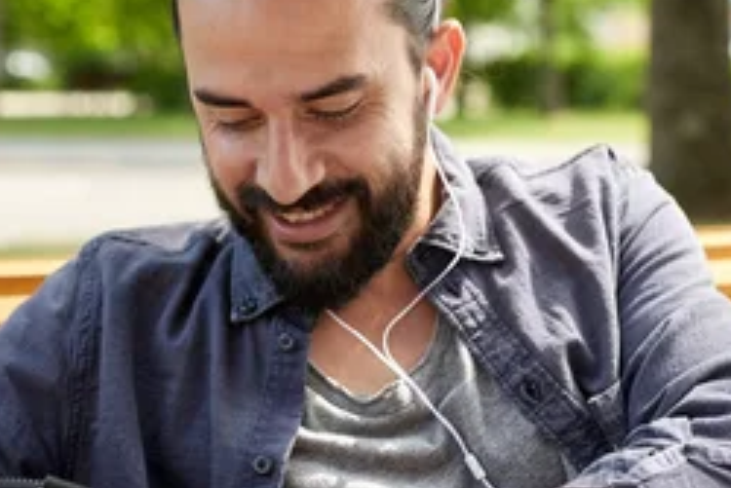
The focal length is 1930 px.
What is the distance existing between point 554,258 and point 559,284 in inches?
1.5

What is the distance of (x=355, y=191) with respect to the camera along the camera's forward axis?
7.59 ft

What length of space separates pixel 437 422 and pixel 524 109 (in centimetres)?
3608

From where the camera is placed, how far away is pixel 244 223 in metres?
2.33

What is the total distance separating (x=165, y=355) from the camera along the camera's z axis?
2410 millimetres

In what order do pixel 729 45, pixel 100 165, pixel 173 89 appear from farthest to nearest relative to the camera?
pixel 173 89
pixel 100 165
pixel 729 45

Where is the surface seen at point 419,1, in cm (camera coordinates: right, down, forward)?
(7, -29, 232)

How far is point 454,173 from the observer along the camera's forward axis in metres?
2.58

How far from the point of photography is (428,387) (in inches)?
96.2

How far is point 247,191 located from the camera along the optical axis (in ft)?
7.55

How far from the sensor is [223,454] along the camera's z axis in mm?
2350

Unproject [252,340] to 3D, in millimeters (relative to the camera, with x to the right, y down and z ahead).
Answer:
(-141, 121, 2417)

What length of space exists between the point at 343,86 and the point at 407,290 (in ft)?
1.29

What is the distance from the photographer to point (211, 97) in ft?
7.34

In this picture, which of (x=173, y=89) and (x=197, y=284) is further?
(x=173, y=89)

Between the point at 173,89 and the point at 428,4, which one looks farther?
the point at 173,89

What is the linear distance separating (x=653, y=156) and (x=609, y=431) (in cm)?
801

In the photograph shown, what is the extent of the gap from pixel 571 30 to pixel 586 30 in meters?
0.43

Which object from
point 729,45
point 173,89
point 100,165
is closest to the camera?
point 729,45

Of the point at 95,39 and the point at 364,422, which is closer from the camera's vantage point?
the point at 364,422

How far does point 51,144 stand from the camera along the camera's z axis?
26435mm

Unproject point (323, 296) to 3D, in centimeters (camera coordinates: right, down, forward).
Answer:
(-5, 6, 237)

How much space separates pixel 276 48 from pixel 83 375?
0.48 metres
